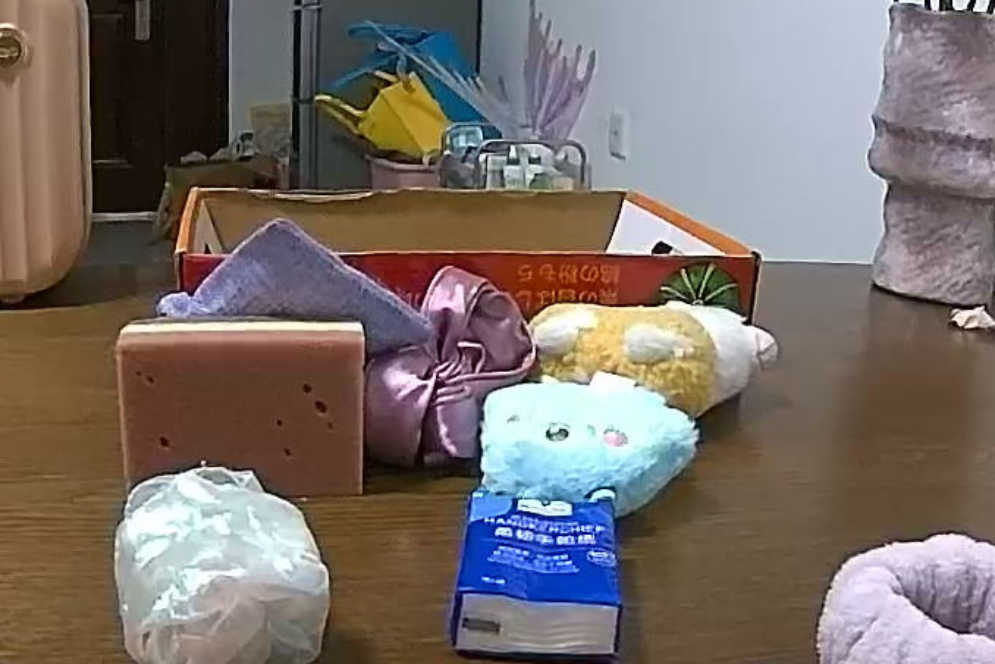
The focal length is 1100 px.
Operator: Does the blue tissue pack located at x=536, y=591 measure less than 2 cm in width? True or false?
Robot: False.
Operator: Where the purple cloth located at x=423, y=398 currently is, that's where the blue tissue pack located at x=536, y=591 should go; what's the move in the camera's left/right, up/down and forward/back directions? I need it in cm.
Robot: Left: 3.1 cm; up: 6.1 cm; forward: 12.9 cm.
